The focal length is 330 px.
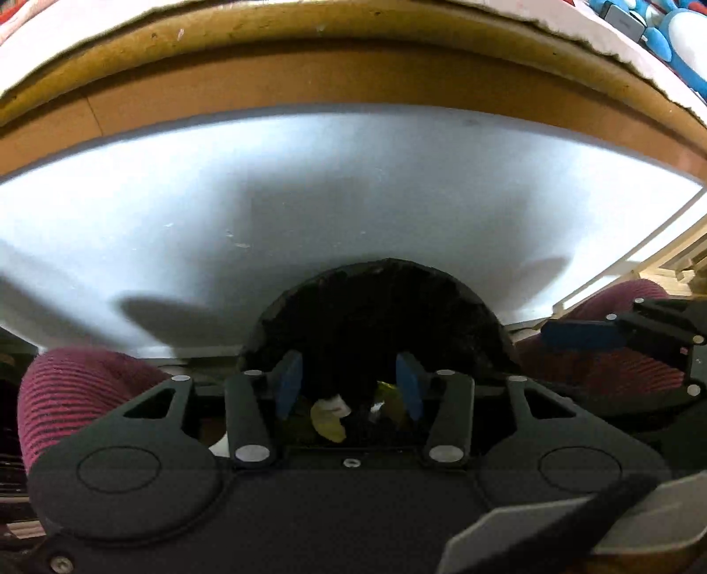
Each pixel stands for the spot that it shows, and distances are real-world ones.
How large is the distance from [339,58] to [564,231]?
0.36 metres

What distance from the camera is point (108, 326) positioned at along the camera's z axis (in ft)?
1.40

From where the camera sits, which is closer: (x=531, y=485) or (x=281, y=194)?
(x=531, y=485)

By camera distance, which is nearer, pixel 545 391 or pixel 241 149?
pixel 545 391

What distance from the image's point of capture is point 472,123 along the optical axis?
0.20m

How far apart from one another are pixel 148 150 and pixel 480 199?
0.894 ft

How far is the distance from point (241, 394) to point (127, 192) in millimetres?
210

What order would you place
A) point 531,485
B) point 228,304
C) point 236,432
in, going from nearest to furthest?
1. point 531,485
2. point 236,432
3. point 228,304

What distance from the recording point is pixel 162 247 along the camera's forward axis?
0.28m

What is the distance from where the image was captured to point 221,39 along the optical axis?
3.92 inches

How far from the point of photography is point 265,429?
0.221ft

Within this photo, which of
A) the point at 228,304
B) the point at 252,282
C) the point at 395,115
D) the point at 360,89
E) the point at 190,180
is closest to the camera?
the point at 360,89

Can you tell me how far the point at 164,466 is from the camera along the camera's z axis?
49 millimetres

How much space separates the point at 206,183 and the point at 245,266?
0.410 ft

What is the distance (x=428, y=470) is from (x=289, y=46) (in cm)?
15.7

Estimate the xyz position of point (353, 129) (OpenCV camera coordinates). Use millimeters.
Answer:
(2, -95, 196)

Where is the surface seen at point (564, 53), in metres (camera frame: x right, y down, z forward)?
(0.105, -0.111, 0.107)

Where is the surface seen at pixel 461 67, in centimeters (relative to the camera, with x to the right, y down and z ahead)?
(5.4, -10.4, 13.2)

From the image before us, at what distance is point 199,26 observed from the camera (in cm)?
8.9

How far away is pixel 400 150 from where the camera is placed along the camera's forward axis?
0.22 meters

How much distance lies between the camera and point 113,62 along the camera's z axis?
90mm

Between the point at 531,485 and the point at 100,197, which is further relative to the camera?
the point at 100,197

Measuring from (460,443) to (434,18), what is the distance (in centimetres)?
14.5
